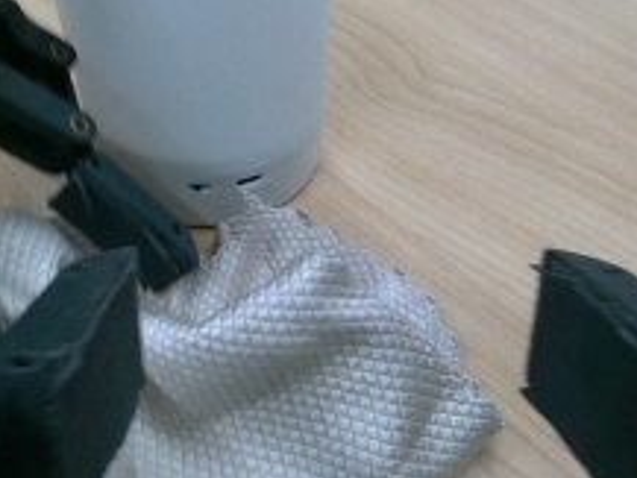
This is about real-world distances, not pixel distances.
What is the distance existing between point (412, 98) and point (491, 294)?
102mm

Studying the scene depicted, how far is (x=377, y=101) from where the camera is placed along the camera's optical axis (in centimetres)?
26.9

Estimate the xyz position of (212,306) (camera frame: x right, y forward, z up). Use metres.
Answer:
(-0.028, 0.167, -0.018)

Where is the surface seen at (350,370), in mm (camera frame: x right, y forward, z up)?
(7, 151, -31)

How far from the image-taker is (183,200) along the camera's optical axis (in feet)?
0.68

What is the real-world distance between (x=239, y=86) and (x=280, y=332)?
0.256 ft

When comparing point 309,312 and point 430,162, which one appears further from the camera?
point 430,162

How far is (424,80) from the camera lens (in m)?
0.28

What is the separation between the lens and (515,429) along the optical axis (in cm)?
17.4

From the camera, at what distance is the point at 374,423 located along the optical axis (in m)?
0.15

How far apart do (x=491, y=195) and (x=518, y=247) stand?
25mm

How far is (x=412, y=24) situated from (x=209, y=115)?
15.8 cm

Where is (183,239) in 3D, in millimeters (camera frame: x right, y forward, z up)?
(-36, 169, 0)

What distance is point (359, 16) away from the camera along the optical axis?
0.31 meters

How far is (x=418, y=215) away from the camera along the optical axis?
0.740ft

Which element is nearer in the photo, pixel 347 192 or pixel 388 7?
pixel 347 192

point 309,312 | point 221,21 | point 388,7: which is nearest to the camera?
point 309,312

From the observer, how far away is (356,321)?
14.9 centimetres

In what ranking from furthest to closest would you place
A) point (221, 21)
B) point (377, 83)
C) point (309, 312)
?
point (377, 83) > point (221, 21) > point (309, 312)

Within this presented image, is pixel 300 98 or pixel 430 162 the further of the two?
pixel 430 162

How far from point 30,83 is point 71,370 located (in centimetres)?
11.2

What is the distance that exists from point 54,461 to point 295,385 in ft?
0.30

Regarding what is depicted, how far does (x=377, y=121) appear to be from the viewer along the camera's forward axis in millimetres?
259
